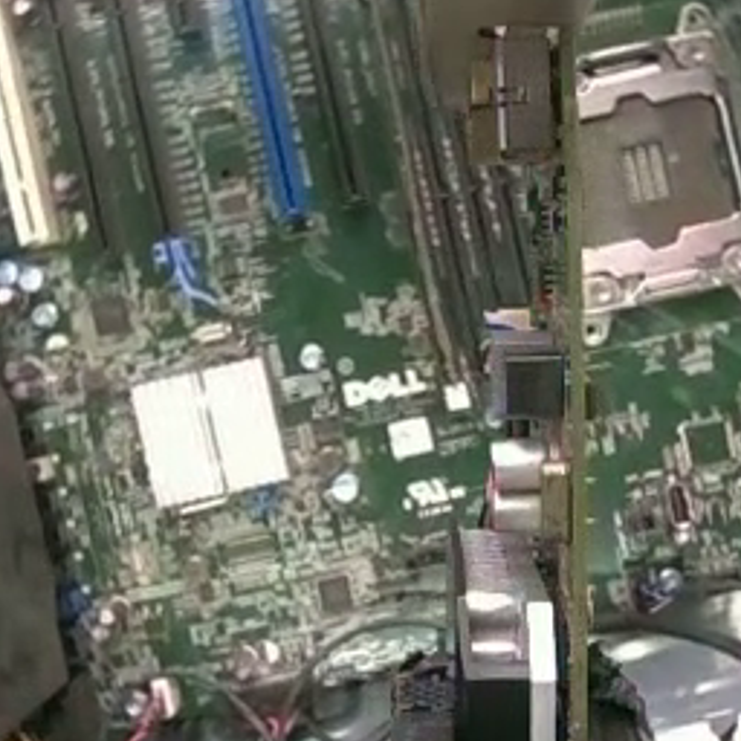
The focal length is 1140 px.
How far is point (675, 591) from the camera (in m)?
0.381
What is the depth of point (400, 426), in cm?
37.8
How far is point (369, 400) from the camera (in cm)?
37.8
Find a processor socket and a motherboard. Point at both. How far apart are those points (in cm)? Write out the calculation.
Processor socket: at (675, 212), depth: about 37.6 cm
Motherboard: at (250, 256), depth: about 37.5 cm
Offset in the image plane: about 14.1 cm
Depth offset = 37.6 - 37.5 = 0.1 cm
Total distance = sqrt(offset in the image plane^2 + depth offset^2) = sqrt(14.1^2 + 0.1^2) = 14.1 cm
